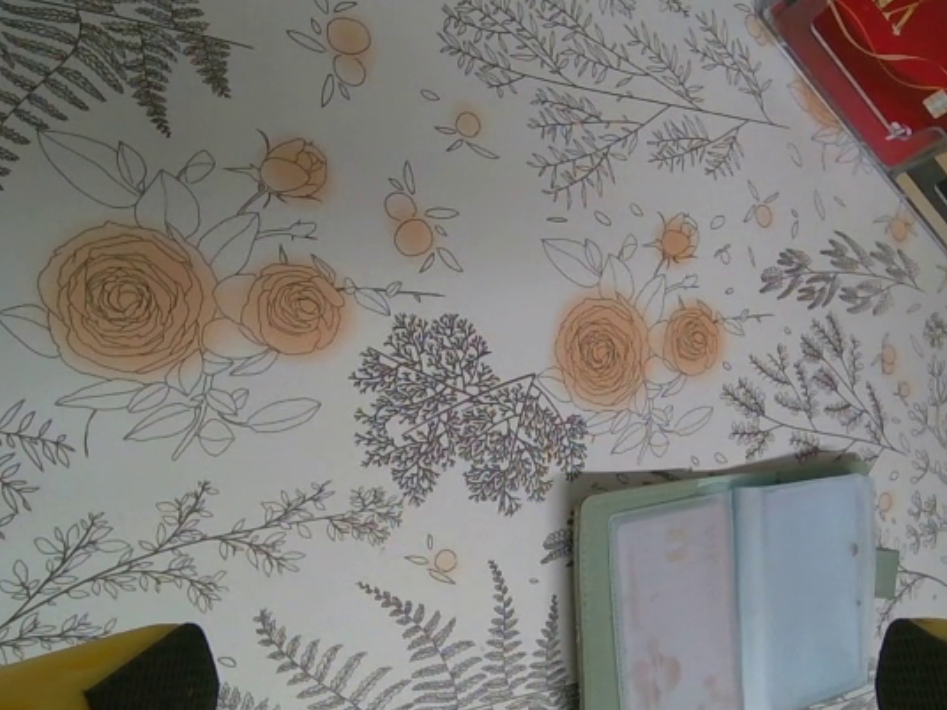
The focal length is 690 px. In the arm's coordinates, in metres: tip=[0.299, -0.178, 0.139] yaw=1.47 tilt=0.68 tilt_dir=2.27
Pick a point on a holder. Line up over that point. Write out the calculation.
Holder: pixel (728, 615)
Going straight down, the gripper lands at: (334, 529)
Offset right in the picture ≈ 0.146 m
Offset up in the picture ≈ -0.046 m
Picture right, in the arm's axes = (cos(yaw), sin(yaw)) = (cos(1.47), sin(1.47)) = (0.101, 0.995)
Picture up, in the arm's axes = (-sin(yaw), cos(yaw)) = (-0.995, 0.101)
Move = offset right × picture right + offset up × picture up = 0.146 × (0.101, 0.995) + (-0.046) × (-0.995, 0.101) = (0.061, 0.141) m
Target = tip + move = (0.299, -0.178) + (0.061, 0.141) = (0.360, -0.037) m
Distance to move = √(0.061² + 0.141²) = 0.154 m
Lined up before moving (within 0.02 m)? 0.154 ≥ 0.02, so no
